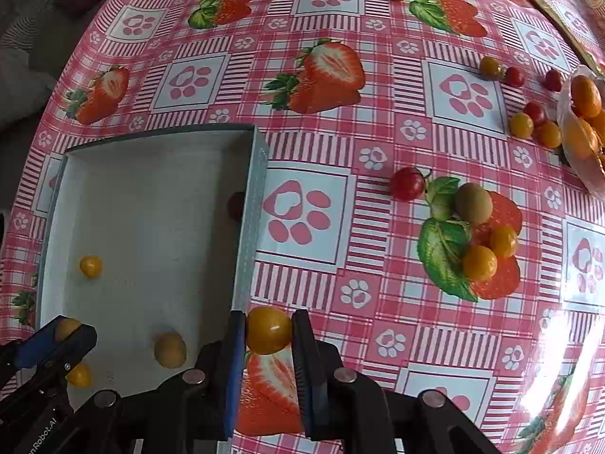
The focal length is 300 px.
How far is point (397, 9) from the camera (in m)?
0.202
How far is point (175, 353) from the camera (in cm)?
18.4
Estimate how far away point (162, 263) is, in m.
0.218
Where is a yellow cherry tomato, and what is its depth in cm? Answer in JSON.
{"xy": [269, 326], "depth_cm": 11.4}
